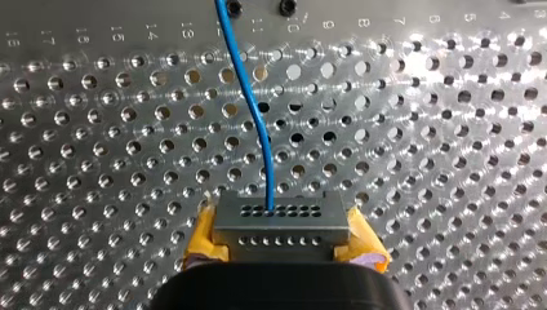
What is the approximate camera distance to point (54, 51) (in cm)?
22.4

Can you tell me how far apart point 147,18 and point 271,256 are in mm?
161

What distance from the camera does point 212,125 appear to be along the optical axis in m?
0.238

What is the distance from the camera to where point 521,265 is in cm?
26.4

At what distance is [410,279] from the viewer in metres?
0.264

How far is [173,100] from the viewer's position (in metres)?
0.232

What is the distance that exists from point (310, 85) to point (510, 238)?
0.166 metres

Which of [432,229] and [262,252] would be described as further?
[432,229]

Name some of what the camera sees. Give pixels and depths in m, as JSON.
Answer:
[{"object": "connector", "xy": [279, 222], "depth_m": 0.127}]

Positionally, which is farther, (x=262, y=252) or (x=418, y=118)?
(x=418, y=118)

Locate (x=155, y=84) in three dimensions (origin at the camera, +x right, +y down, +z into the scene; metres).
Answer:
(-0.071, -0.048, 0.230)

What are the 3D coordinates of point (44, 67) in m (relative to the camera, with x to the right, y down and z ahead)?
(-0.134, -0.057, 0.226)

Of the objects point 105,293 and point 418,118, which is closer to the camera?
point 418,118

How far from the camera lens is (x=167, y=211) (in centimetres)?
24.9

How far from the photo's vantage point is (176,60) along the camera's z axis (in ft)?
0.742

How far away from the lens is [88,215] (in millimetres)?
249

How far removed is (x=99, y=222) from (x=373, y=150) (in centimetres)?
18.0

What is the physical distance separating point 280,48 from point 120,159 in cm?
11.9
